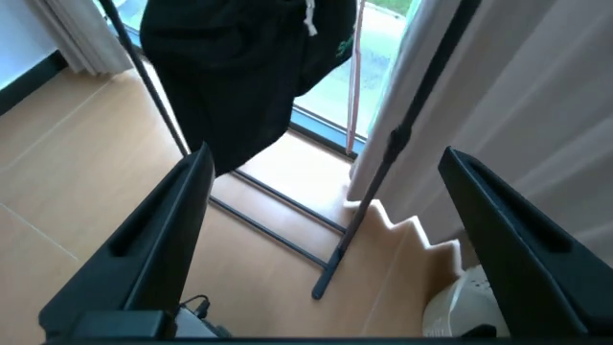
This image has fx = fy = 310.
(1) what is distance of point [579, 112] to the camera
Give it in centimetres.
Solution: 60.9 centimetres
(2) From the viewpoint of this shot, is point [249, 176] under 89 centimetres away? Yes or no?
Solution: no
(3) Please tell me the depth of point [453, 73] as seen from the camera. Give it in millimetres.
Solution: 728 millimetres
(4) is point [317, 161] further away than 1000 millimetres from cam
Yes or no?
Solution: yes
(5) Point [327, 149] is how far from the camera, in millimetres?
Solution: 1503 millimetres
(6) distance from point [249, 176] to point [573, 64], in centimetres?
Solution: 113.0 centimetres
